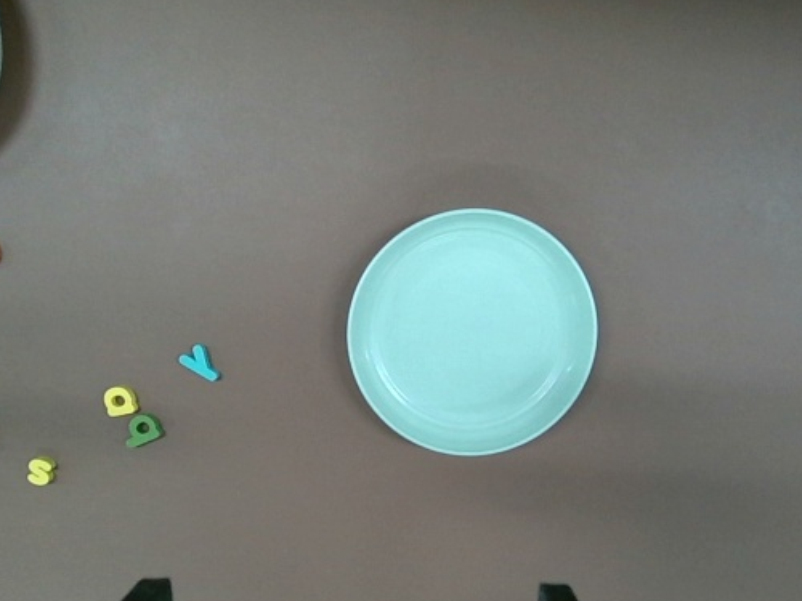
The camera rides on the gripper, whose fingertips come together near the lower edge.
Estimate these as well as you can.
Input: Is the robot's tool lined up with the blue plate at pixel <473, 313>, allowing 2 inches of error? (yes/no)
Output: no
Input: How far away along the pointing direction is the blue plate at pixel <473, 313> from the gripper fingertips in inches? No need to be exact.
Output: 14
